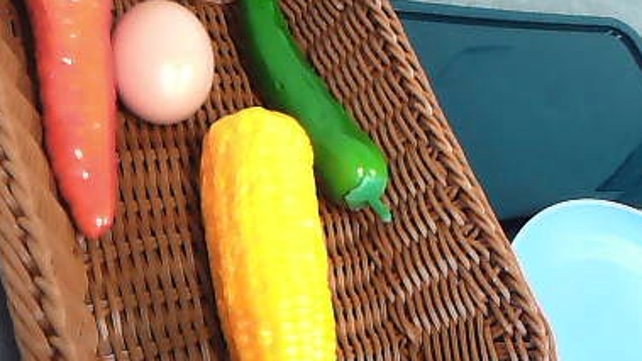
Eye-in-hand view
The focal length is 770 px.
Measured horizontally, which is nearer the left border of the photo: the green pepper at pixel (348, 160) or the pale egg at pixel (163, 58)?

the pale egg

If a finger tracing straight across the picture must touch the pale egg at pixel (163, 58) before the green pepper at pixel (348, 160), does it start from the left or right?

left

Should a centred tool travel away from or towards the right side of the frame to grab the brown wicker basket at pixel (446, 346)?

towards

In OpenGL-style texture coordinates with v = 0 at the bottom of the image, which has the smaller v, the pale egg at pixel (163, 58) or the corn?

the corn

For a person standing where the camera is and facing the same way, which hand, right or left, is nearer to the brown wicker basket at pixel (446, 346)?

right

